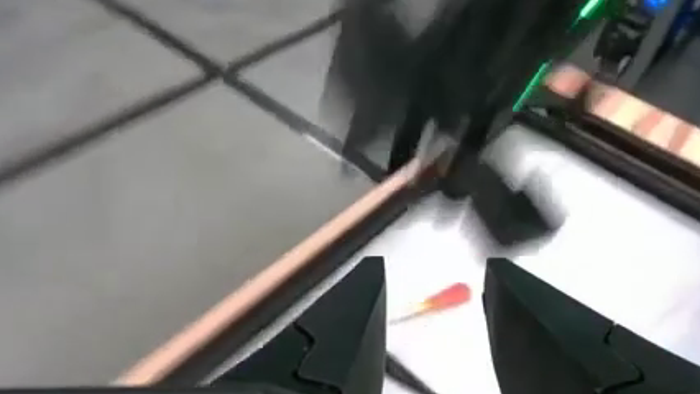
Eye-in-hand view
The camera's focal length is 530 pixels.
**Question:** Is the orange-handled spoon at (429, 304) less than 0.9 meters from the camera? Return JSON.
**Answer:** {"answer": true}

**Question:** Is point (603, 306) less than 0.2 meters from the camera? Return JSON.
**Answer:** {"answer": false}

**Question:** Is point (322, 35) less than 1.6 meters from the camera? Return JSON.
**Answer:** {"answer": false}

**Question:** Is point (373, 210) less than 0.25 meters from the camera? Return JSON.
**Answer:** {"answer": false}

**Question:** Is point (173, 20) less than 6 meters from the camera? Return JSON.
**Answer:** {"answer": true}

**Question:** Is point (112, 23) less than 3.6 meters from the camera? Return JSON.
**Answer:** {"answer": true}

